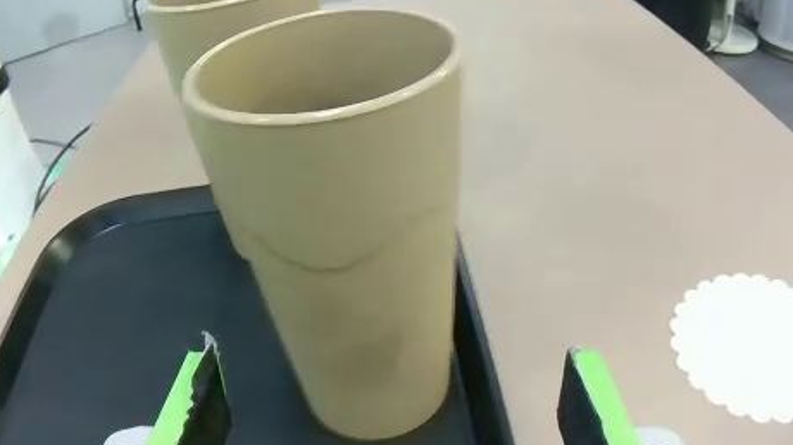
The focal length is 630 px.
(1) If the coaster @ (761, 349) were pushed to the left in the image, would it end up nearer the photo's centre?
Solution: yes
(2) If a hook dragged the tray @ (143, 275) horizontally until it reached the nearer side edge of the picture, would it move left or right?
Solution: left
